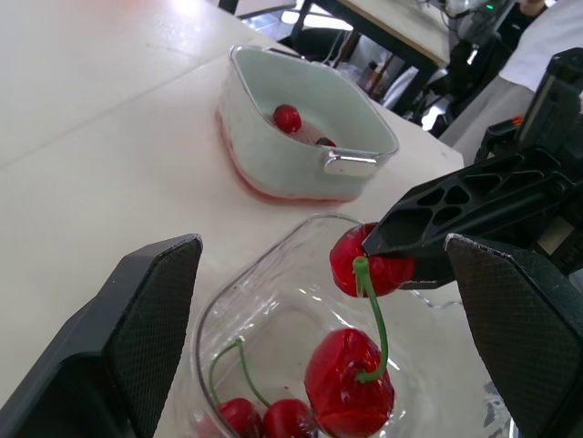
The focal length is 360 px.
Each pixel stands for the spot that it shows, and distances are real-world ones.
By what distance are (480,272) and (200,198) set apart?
0.776ft

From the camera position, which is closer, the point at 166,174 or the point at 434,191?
the point at 434,191

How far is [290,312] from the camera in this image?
9.83 inches

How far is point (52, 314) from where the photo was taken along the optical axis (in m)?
0.186

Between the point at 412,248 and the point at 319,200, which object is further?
the point at 319,200

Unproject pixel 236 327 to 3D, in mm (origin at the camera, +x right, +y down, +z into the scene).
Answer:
(-36, 67, 223)

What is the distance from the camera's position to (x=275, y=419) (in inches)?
7.02

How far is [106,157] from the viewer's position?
276 millimetres

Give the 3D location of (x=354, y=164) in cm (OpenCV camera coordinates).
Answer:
(5.0, -4.4, 29.5)

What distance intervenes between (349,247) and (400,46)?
1118 mm

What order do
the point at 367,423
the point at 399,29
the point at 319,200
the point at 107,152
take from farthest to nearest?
the point at 399,29 → the point at 319,200 → the point at 107,152 → the point at 367,423

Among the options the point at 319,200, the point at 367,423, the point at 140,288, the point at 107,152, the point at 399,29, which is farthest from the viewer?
the point at 399,29

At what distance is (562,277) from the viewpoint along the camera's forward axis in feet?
0.225

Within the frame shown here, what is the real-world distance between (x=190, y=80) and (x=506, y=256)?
396 millimetres

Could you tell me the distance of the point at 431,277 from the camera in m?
0.125

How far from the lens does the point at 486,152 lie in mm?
148

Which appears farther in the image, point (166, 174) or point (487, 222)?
point (166, 174)

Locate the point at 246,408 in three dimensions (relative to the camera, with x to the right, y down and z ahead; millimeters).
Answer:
(-23, 94, 177)

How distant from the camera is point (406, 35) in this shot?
1040mm

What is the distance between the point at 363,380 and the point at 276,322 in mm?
139

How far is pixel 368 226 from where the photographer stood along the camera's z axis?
4.85 inches

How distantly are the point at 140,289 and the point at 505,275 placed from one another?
0.237 feet
